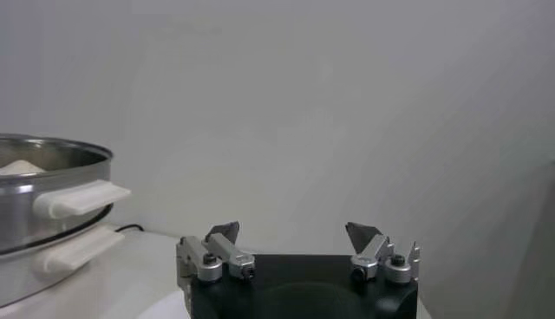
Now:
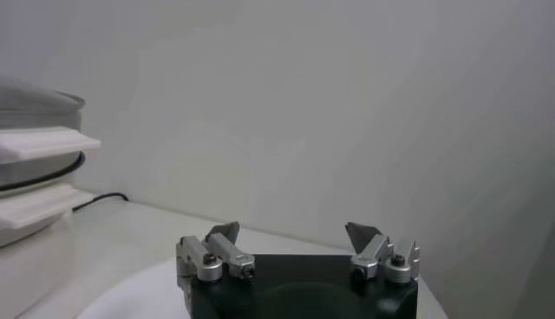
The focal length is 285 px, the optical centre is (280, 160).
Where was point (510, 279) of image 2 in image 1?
[498, 287]
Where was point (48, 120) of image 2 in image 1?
[89, 176]
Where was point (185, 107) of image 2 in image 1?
[193, 144]
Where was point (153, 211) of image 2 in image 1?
[167, 240]
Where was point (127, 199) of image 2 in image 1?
[142, 230]
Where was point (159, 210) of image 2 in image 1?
[172, 238]
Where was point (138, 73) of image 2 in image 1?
[150, 115]
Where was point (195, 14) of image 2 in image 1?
[199, 62]
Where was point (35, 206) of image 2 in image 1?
[83, 249]
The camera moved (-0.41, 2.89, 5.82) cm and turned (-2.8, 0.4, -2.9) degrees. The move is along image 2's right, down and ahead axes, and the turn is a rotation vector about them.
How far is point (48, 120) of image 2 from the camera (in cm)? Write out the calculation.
Match in image 1: (89, 176)
Lens distortion: small
With the camera's turn undone = (89, 176) rotated by (2.8, -0.4, 2.9) degrees = (86, 152)
Parallax in x = 86 - 48 = 38 px
Pixels from centre = 86 - 280 = -194 px
Depth = (focal length · move right - pixels from centre · move ahead) / parallax = (285 · (-0.41) - (-194) · 5.82) / 38 = (-116.85 - (-1129.08)) / 38 = 1012.23 / 38 = 26.6 cm
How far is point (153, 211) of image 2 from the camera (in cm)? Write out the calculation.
Match in image 1: (167, 240)
Lens distortion: small
With the camera's turn undone = (167, 240) rotated by (2.8, -0.4, 2.9) degrees = (163, 220)
Parallax in x = 163 - 153 = 10 px
Pixels from centre = 163 - 280 = -117 px
Depth = (focal length · move right - pixels from centre · move ahead) / parallax = (285 · (-0.41) - (-117) · 5.82) / 10 = (-116.85 - (-680.94)) / 10 = 564.09 / 10 = 56.4 cm
